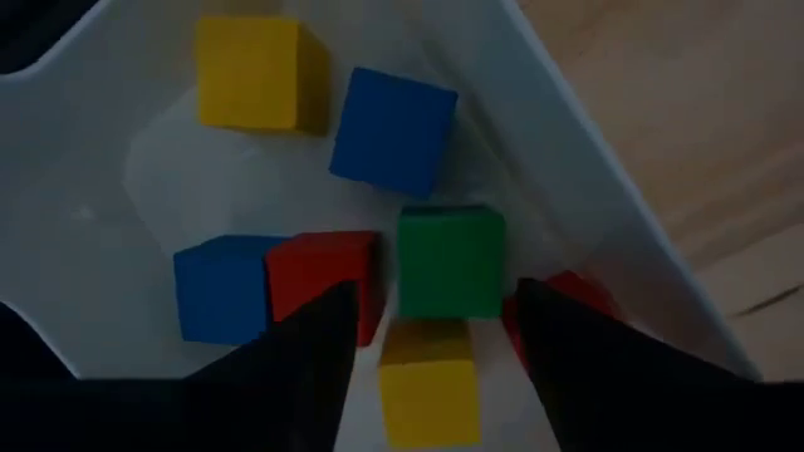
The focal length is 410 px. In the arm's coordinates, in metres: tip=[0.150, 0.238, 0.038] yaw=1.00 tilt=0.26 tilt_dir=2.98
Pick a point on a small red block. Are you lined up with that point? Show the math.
Small red block: pixel (319, 259)
Going straight down, the gripper lands at: (443, 289)
Error right in the picture ≈ -0.038 m
Error up in the picture ≈ 0.009 m
Picture right, in the arm's axes = (cos(yaw), sin(yaw)) = (cos(1.00), sin(1.00)) = (0.540, 0.841)
Picture up, in the arm's axes = (-sin(yaw), cos(yaw)) = (-0.841, 0.540)
Move = error right × picture right + error up × picture up = -0.038 × (0.540, 0.841) + 0.009 × (-0.841, 0.540) = (-0.028, -0.027) m
Goal = tip + move = (0.150, 0.238) + (-0.028, -0.027) = (0.122, 0.211) m
Distance to move = √((-0.028)² + (-0.027)²) = 0.039 m
Lined up (within 0.02 m)? 0.039 ≥ 0.02, so no
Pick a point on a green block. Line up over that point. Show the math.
Green block: pixel (450, 240)
Going straight down, the gripper lands at: (443, 289)
Error right in the picture ≈ 0.001 m
Error up in the picture ≈ 0.015 m
Picture right, in the arm's axes = (cos(yaw), sin(yaw)) = (cos(1.00), sin(1.00)) = (0.540, 0.841)
Picture up, in the arm's axes = (-sin(yaw), cos(yaw)) = (-0.841, 0.540)
Move = error right × picture right + error up × picture up = 0.001 × (0.540, 0.841) + 0.015 × (-0.841, 0.540) = (-0.012, 0.009) m
Goal = tip + move = (0.150, 0.238) + (-0.012, 0.009) = (0.138, 0.247) m
Distance to move = √((-0.012)² + 0.009²) = 0.015 m
Lined up already (within 0.02 m)? 0.015 < 0.02, so yes
